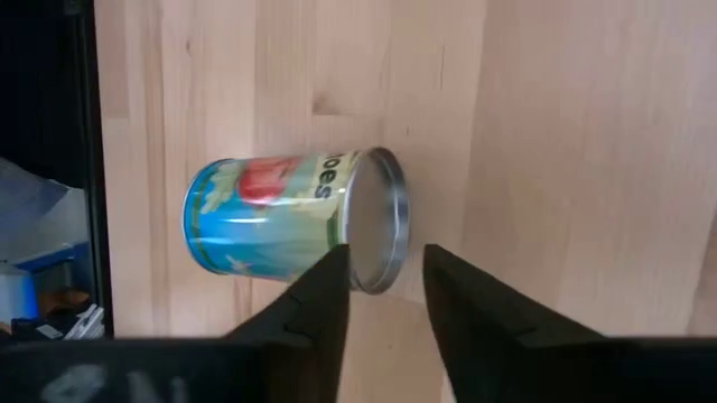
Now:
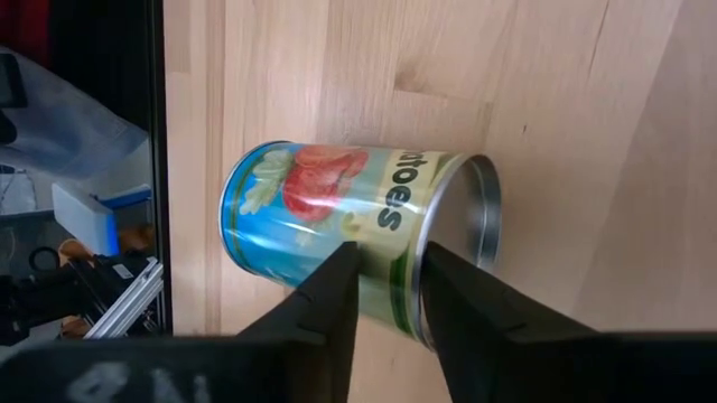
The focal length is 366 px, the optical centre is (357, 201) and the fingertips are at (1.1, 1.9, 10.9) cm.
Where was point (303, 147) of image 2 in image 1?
[248, 159]
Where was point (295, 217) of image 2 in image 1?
[250, 207]
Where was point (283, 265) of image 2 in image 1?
[244, 254]
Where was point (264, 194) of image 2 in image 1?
[223, 194]
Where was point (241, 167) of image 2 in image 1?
[198, 179]
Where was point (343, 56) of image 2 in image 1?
[269, 91]
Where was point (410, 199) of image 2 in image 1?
[336, 178]
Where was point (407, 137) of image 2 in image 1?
[326, 148]
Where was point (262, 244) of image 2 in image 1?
[224, 242]
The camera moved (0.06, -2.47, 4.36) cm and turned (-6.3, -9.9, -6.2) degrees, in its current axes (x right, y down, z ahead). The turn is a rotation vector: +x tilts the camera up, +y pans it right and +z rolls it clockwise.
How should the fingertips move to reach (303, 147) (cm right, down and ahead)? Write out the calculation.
Match in image 1: (248, 159)
Lens distortion: small
With the camera's turn undone = (248, 159) rotated by (6.3, 9.9, 6.2) degrees = (320, 112)
Parallax in y = 112 - 147 = -35 px
Pixels from centre = 112 - 201 = -89 px
Depth = (focal length × move down - pixels from centre × move ahead) / parallax = (366 × (-2.47) - (-89) × 4.36) / (-35) = (-904.02 - (-388.04)) / (-35) = -515.98 / (-35) = 14.7 cm
Right of the camera = (x - centre x) × depth / focal length = (303 - 357) × 14.7 / 366 = -2.2 cm
Down from the camera = (y - centre y) × depth / focal length = (147 - 201) × 14.7 / 366 = -2.2 cm
From the fingertips = (right, down, depth) - fingertips = (-2.2, -2.2, 14.7) - (1.1, 1.9, 10.9) = (-3.3, -4.1, 3.8) cm
Between the fingers? no
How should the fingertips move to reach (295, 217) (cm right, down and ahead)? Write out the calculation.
Match in image 1: (250, 207)
Lens distortion: small
With the camera's turn undone = (250, 207) rotated by (6.3, 9.9, 6.2) degrees = (318, 159)
Parallax in y = 159 - 217 = -58 px
Pixels from centre = 159 - 201 = -42 px
Depth = (focal length × move down - pixels from centre × move ahead) / parallax = (366 × (-2.47) - (-42) × 4.36) / (-58) = (-904.02 - (-183.12)) / (-58) = -720.9 / (-58) = 12.4 cm
Right of the camera = (x - centre x) × depth / focal length = (295 - 357) × 12.4 / 366 = -2.1 cm
Down from the camera = (y - centre y) × depth / focal length = (217 - 201) × 12.4 / 366 = 0.5 cm
From the fingertips = (right, down, depth) - fingertips = (-2.1, 0.5, 12.4) - (1.1, 1.9, 10.9) = (-3.2, -1.4, 1.5) cm
Between the fingers? no
